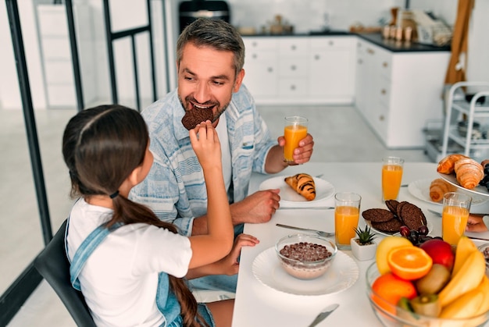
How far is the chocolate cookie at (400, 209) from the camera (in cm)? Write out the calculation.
Edge pixels: (404, 201), (399, 219)
Physical size ≈ 5.0 cm
Apparent size = √((404 - 399)² + (219 - 201)²) = 19 px
Focal length ≈ 490 px
Depth = focal length · physical size / apparent size = 490 · 5.0 / 19 = 128.9 cm
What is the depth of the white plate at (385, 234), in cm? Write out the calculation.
Edge pixels: (364, 224), (433, 225)
Physical size ≈ 18.2 cm
Apparent size = √((433 - 364)² + (225 - 224)²) = 69 px
Depth = focal length · physical size / apparent size = 490 · 18.2 / 69 = 129.2 cm
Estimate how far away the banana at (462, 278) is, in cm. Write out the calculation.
Edge pixels: (482, 254), (441, 306)
Physical size ≈ 11.3 cm
Apparent size = √((482 - 441)² + (306 - 254)²) = 66 px
Depth = focal length · physical size / apparent size = 490 · 11.3 / 66 = 83.9 cm
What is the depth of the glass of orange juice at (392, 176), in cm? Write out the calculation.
Edge pixels: (393, 156), (389, 199)
Physical size ≈ 13.5 cm
Apparent size = √((393 - 389)² + (199 - 156)²) = 43 px
Depth = focal length · physical size / apparent size = 490 · 13.5 / 43 = 153.8 cm
